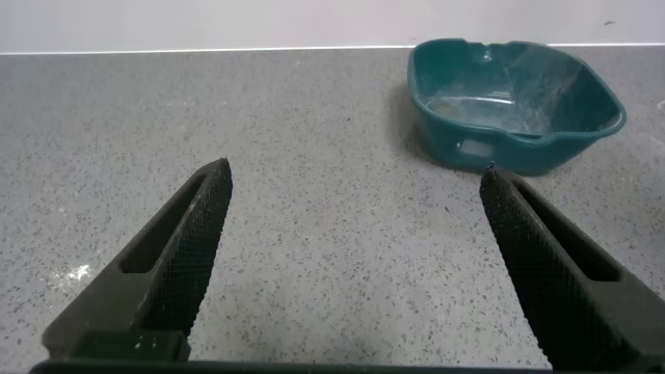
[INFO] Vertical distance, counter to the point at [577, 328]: 7.5 inches.
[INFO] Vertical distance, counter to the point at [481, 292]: 0.0 inches.
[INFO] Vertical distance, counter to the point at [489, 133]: 2.6 inches.
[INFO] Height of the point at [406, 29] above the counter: 1.3 inches.
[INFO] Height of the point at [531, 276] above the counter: 7.1 inches.
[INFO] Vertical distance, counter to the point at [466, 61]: 2.1 inches.
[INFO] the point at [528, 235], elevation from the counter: 7.4 inches.
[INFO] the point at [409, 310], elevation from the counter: 0.0 inches.
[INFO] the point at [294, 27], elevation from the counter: 1.6 inches.
